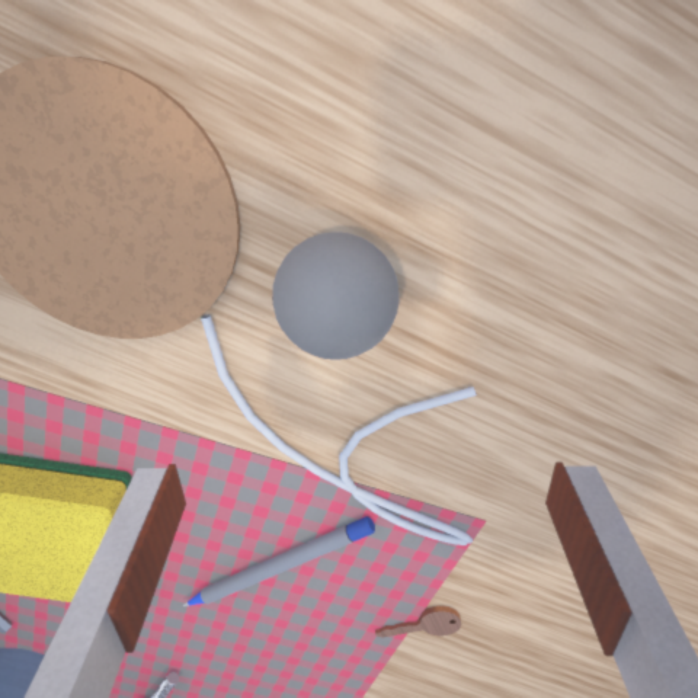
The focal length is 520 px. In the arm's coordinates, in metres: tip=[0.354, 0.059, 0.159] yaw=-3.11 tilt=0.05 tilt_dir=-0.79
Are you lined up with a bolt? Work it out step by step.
Bolt: at (166, 685)
Going straight down, the gripper lands at: (367, 350)
Error right in the image ≈ -0.127 m
Error up in the image ≈ -0.260 m
Image right, in the arm's axes = (cos(yaw), sin(yaw)) = (cos(-3.11), sin(-3.11)) = (-1.000, -0.032)
Image up, in the arm's axes = (-sin(yaw), cos(yaw)) = (0.032, -1.000)
Move = error right × image right + error up × image up = -0.127 × (-1.000, -0.032) + (-0.260) × (0.032, -1.000) = (0.119, 0.264) m
Target = tip + move = (0.354, 0.059) + (0.119, 0.264) = (0.473, 0.323) m
Length of the move = √(0.119² + 0.264²) = 0.290 m
Lined up (within 0.02 m)? 0.290 ≥ 0.02, so no
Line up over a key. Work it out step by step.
Key: at (426, 623)
Going straight down, the gripper lands at: (367, 350)
Error right in the image ≈ 0.033 m
Error up in the image ≈ -0.194 m
Image right, in the arm's axes = (cos(yaw), sin(yaw)) = (cos(-3.11), sin(-3.11)) = (-1.000, -0.032)
Image up, in the arm's axes = (-sin(yaw), cos(yaw)) = (0.032, -1.000)
Move = error right × image right + error up × image up = 0.033 × (-1.000, -0.032) + (-0.194) × (0.032, -1.000) = (-0.039, 0.193) m
Target = tip + move = (0.354, 0.059) + (-0.039, 0.193) = (0.315, 0.252) m
Length of the move = √((-0.039)² + 0.193²) = 0.197 m
Lined up before moving (within 0.02 m)? 0.197 ≥ 0.02, so no
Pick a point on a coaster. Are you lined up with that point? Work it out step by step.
Coaster: at (98, 197)
Going straight down, the gripper lands at: (367, 350)
Error right in the image ≈ -0.094 m
Error up in the image ≈ 0.043 m
Image right, in the arm's axes = (cos(yaw), sin(yaw)) = (cos(-3.11), sin(-3.11)) = (-1.000, -0.032)
Image up, in the arm's axes = (-sin(yaw), cos(yaw)) = (0.032, -1.000)
Move = error right × image right + error up × image up = -0.094 × (-1.000, -0.032) + 0.043 × (0.032, -1.000) = (0.095, -0.040) m
Target = tip + move = (0.354, 0.059) + (0.095, -0.040) = (0.449, 0.019) m
Length of the move = √(0.095² + (-0.040)²) = 0.103 m
Lined up (within 0.02 m)? 0.103 ≥ 0.02, so no
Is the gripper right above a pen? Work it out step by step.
Pen: at (285, 560)
Going straight down, the gripper lands at: (367, 350)
Error right in the image ≈ -0.042 m
Error up in the image ≈ -0.140 m
Image right, in the arm's axes = (cos(yaw), sin(yaw)) = (cos(-3.11), sin(-3.11)) = (-1.000, -0.032)
Image up, in the arm's axes = (-sin(yaw), cos(yaw)) = (0.032, -1.000)
Move = error right × image right + error up × image up = -0.042 × (-1.000, -0.032) + (-0.140) × (0.032, -1.000) = (0.038, 0.141) m
Target = tip + move = (0.354, 0.059) + (0.038, 0.141) = (0.392, 0.200) m
Length of the move = √(0.038² + 0.141²) = 0.146 m
Lined up (within 0.02 m)? 0.146 ≥ 0.02, so no
